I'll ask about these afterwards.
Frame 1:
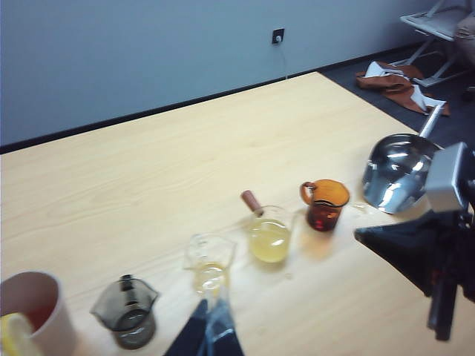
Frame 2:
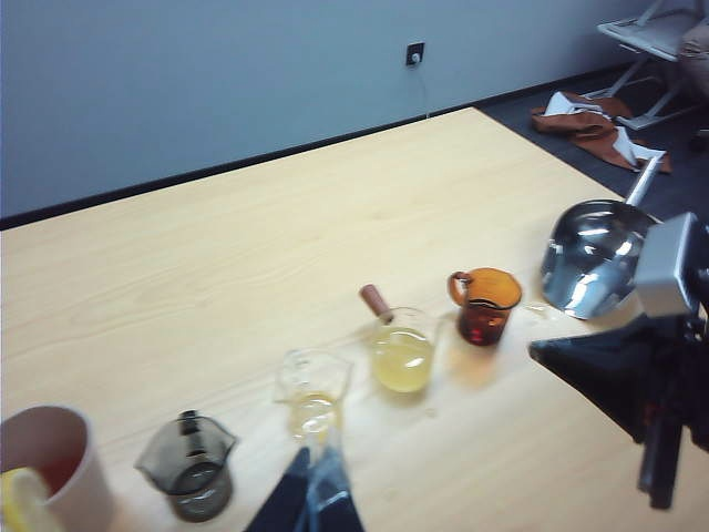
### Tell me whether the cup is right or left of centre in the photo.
Right.

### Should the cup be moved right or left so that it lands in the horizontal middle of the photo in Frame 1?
Left.

